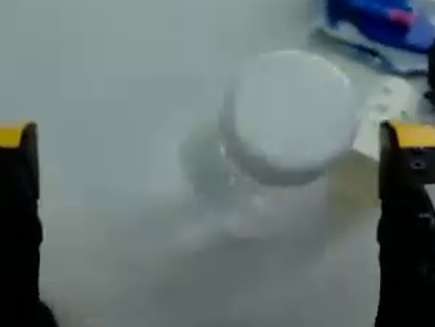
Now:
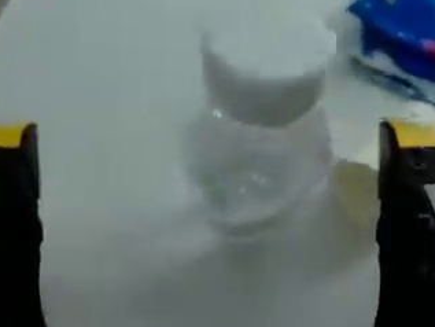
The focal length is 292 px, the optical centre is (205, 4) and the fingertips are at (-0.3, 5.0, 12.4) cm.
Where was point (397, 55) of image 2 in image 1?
[362, 24]
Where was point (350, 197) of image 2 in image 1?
[335, 173]
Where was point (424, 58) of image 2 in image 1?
[389, 26]
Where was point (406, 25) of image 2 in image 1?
out of view
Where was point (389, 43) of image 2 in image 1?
[353, 12]
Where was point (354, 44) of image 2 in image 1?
[319, 15]
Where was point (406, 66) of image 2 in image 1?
[372, 35]
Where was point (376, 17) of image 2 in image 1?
out of view
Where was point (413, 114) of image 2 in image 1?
[387, 91]
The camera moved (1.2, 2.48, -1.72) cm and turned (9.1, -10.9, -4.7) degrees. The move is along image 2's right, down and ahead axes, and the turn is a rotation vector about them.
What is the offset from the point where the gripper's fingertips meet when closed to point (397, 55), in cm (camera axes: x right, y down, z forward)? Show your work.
Same point in image 1: (362, 24)
Lens distortion: too large to triangulate
Depth ≈ 24.9 cm
Right of the camera ≈ 19.7 cm
Down from the camera ≈ 5.3 cm
From the fingertips = (right, down, depth) - fingertips = (19.7, 5.3, 24.9) - (-0.3, 5.0, 12.4) = (20.0, 0.3, 12.5) cm
Between the fingers? no
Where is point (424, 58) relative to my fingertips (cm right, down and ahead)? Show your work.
Same point in image 1: (389, 26)
Lens distortion: too large to triangulate
Depth ≈ 23.5 cm
Right of the camera ≈ 22.7 cm
Down from the camera ≈ 5.6 cm
From the fingertips = (right, down, depth) - fingertips = (22.7, 5.6, 23.5) - (-0.3, 5.0, 12.4) = (23.0, 0.6, 11.1) cm
Between the fingers? no
